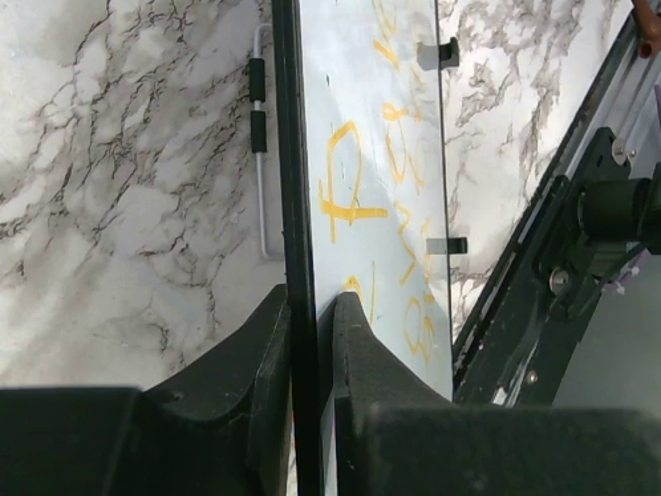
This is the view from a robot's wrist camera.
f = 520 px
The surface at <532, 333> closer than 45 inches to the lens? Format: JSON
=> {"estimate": true}
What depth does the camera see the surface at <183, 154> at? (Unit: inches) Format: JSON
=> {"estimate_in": 12.2}
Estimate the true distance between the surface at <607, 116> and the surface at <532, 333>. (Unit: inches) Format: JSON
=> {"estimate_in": 10.4}
